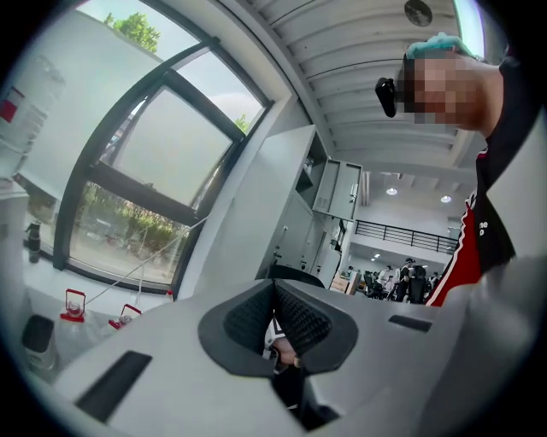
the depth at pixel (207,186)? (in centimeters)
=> 102.2
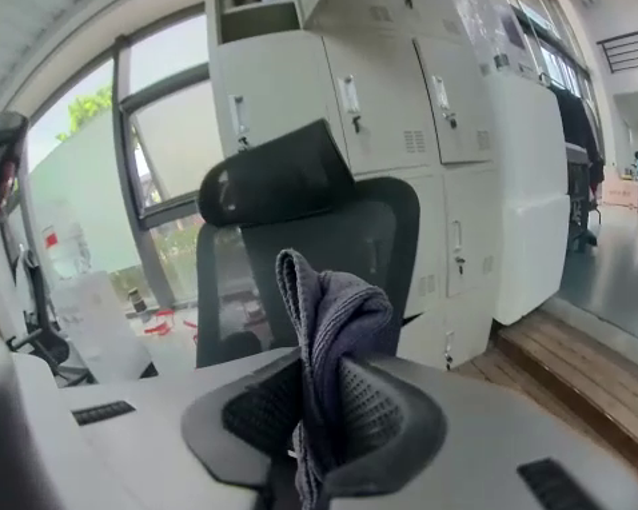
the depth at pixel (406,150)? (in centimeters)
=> 52.3
